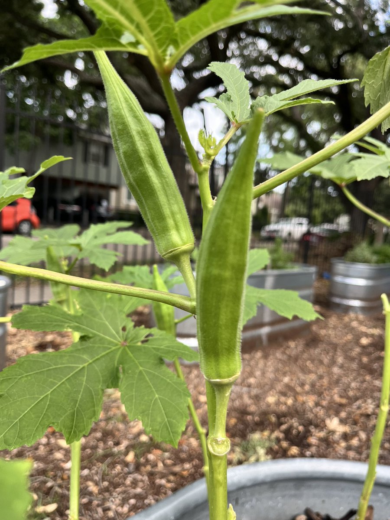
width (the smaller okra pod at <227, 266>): 29 millimeters
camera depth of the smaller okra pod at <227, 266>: 309 millimeters
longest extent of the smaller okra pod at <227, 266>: 165 millimeters
